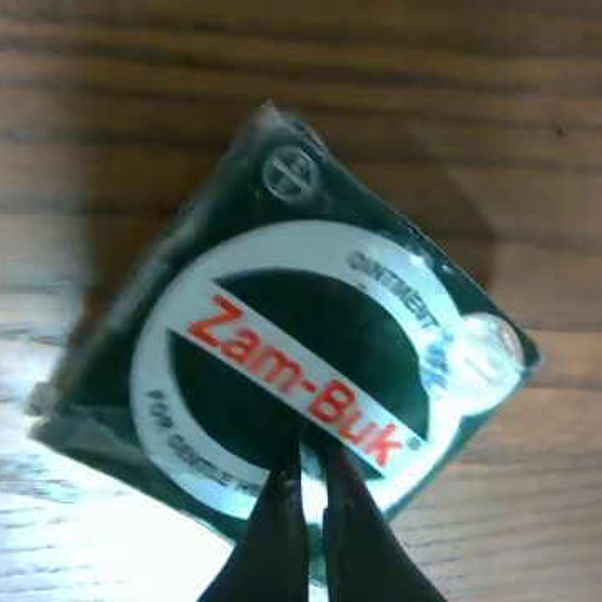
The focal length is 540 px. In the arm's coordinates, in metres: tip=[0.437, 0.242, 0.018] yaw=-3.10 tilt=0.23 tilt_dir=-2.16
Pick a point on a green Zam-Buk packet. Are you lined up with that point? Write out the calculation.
Green Zam-Buk packet: at (293, 377)
Where the gripper would land: (280, 430)
Error right in the picture ≈ 0.000 m
Error up in the picture ≈ 0.021 m
Picture right, in the arm's axes = (cos(yaw), sin(yaw)) = (cos(-3.10), sin(-3.10)) = (-0.999, -0.042)
Picture up, in the arm's axes = (-sin(yaw), cos(yaw)) = (0.042, -0.999)
Move = error right × picture right + error up × picture up = 0.000 × (-0.999, -0.042) + 0.021 × (0.042, -0.999) = (0.001, -0.021) m
New position = tip + move = (0.437, 0.242) + (0.001, -0.021) = (0.438, 0.221) m
Distance to move = √(0.001² + (-0.021)²) = 0.021 m
Lined up (within 0.02 m)? 0.021 ≥ 0.02, so no
